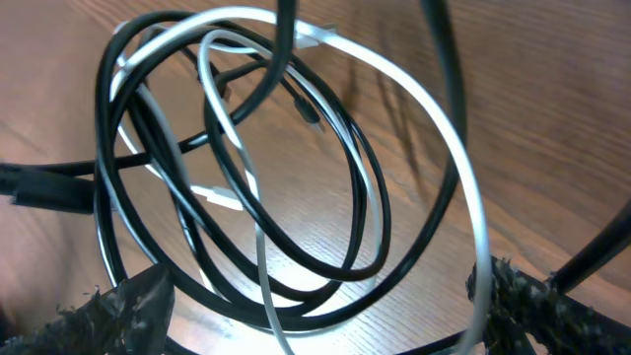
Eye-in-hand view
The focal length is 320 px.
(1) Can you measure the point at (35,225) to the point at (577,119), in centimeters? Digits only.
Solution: 58
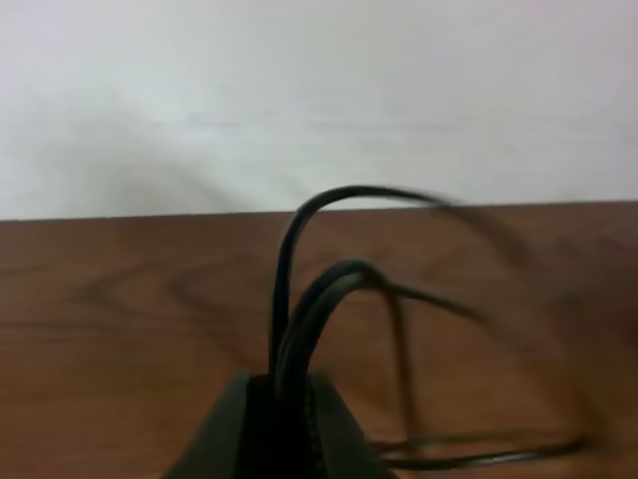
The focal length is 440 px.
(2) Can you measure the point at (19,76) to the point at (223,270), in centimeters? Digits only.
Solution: 27
